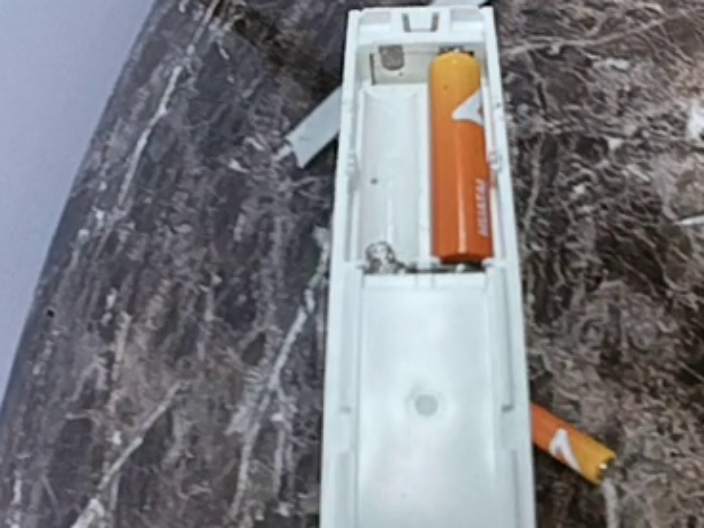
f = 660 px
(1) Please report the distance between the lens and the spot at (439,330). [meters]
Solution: 0.092 meters
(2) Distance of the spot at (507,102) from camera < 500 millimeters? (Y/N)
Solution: Y
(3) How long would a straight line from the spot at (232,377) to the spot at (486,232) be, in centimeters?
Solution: 21.8 centimeters
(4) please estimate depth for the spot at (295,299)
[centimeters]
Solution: 28.9 centimeters
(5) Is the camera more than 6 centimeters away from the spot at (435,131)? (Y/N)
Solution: Y
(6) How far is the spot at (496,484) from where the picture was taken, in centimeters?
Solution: 8.2 centimeters
